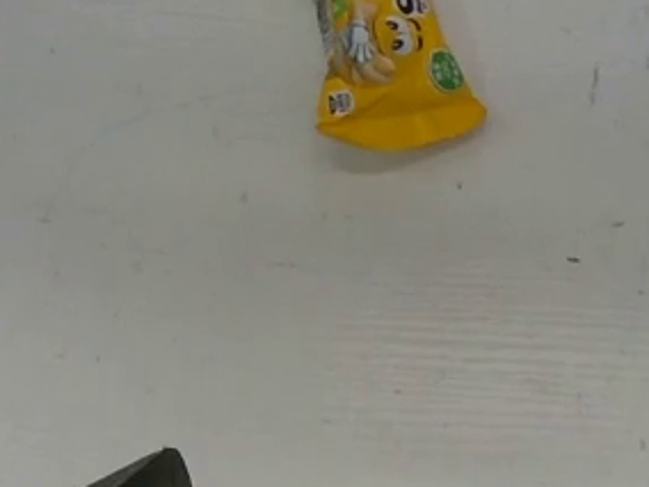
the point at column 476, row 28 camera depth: 14.1 inches
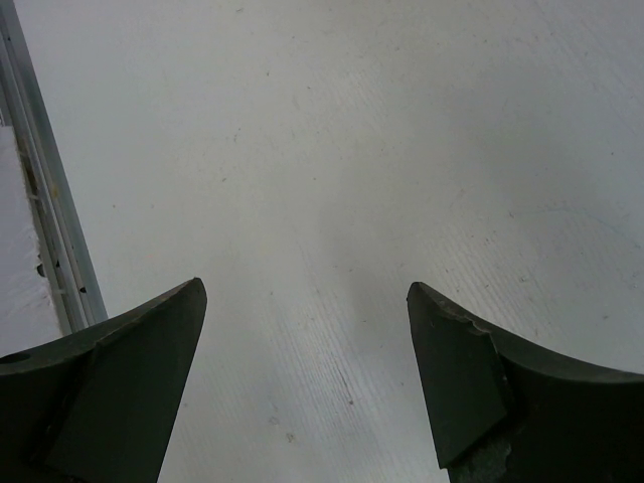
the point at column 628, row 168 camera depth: 9.1 inches
